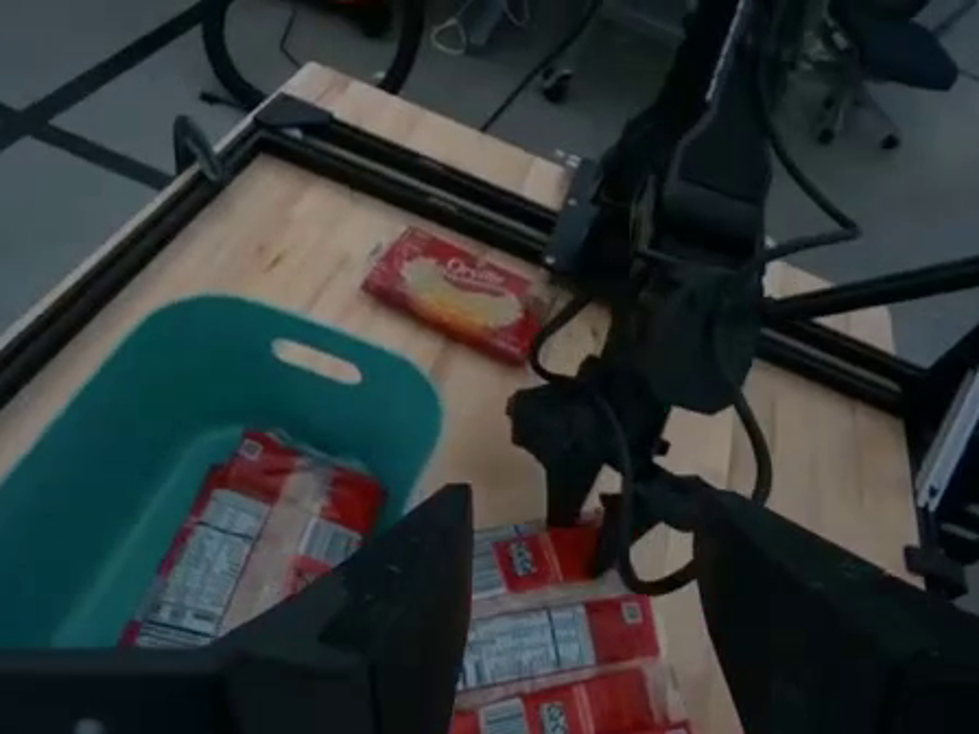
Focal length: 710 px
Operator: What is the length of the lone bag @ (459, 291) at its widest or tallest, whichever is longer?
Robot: Approx. 16 cm
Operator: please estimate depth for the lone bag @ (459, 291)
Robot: Approx. 65 cm
